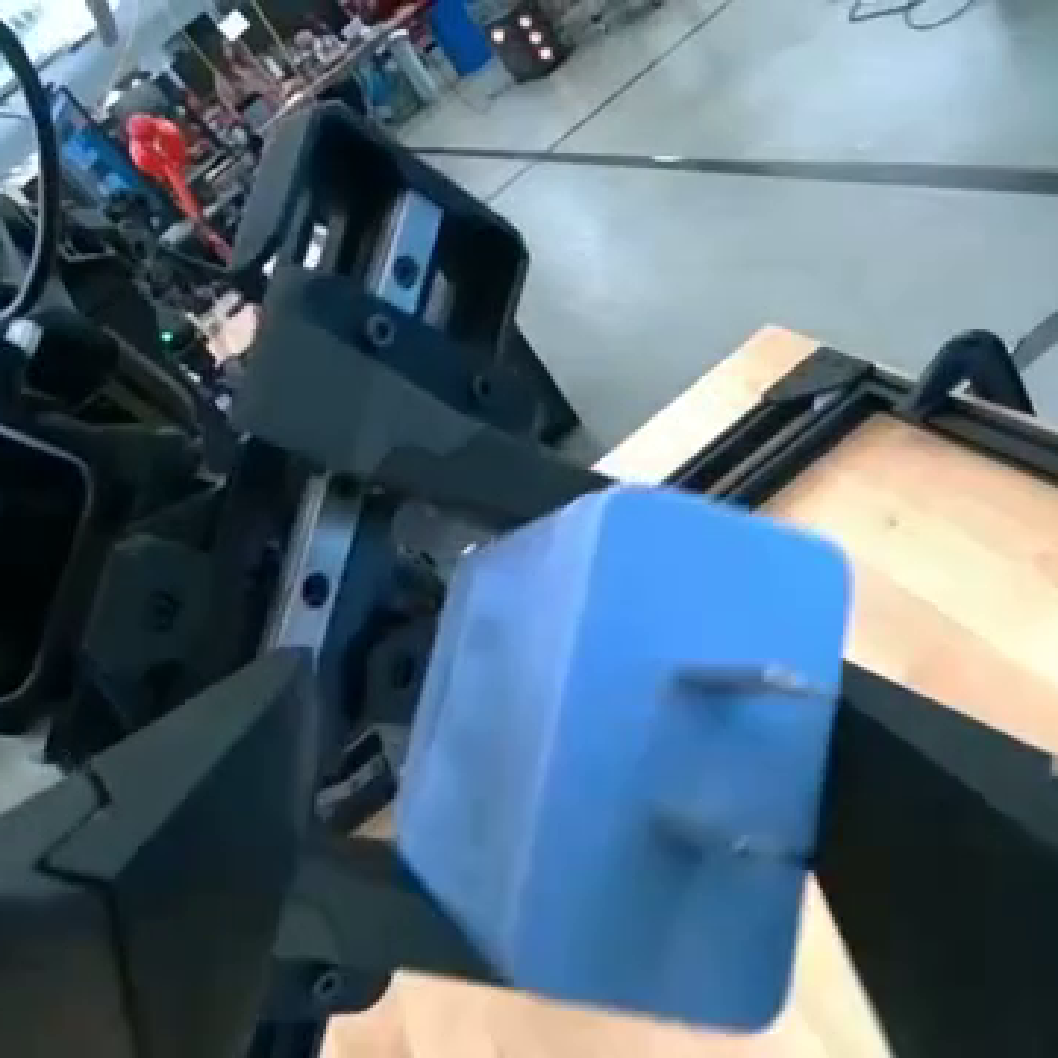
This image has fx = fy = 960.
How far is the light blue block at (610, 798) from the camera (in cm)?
8.4
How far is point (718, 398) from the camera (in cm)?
79.9
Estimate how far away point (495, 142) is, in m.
5.45
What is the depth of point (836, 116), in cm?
326.6
